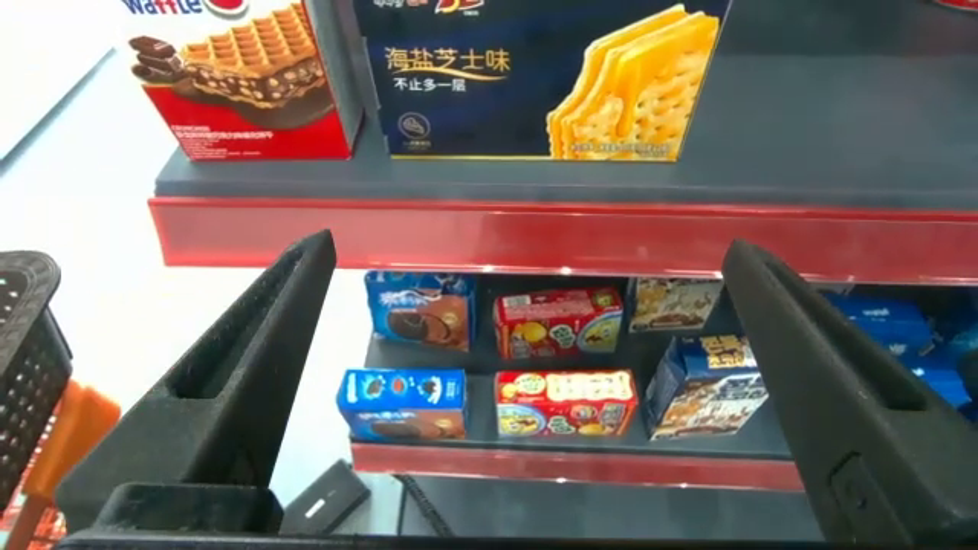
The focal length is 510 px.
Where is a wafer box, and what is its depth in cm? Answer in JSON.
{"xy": [243, 77], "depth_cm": 24.3}
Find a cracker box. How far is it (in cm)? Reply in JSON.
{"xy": [534, 77], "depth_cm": 23.5}
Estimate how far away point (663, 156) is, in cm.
26.8
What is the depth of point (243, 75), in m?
0.242
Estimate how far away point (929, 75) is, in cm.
32.9
